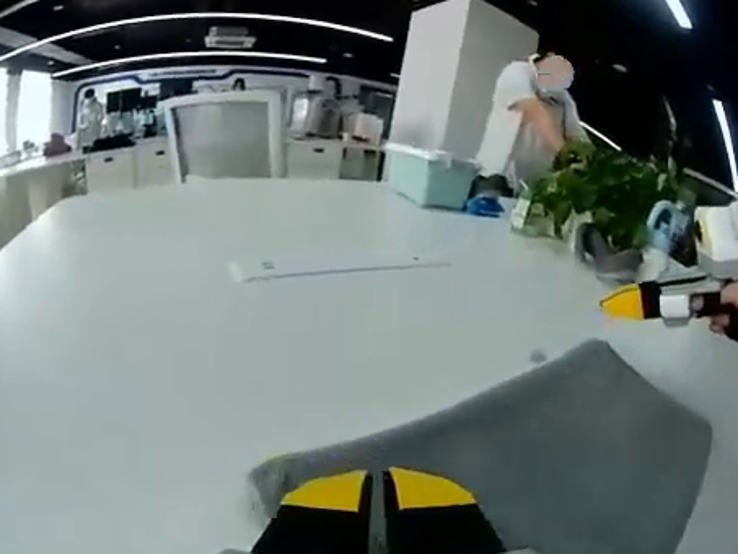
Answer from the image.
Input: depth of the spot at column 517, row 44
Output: 280.7cm
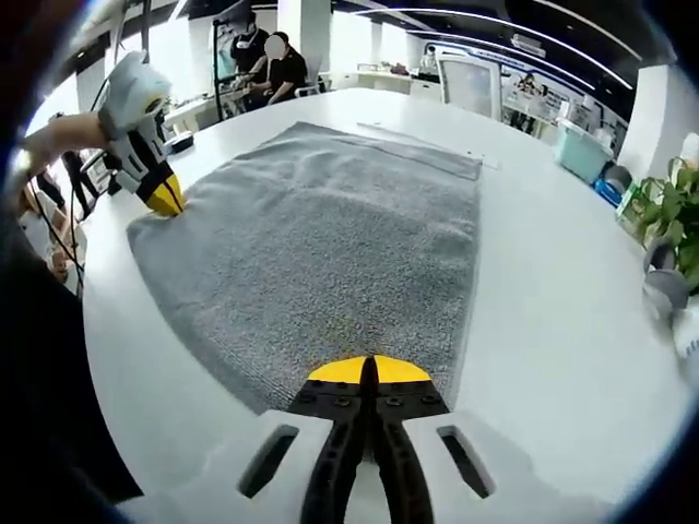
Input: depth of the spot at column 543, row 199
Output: 26.8cm
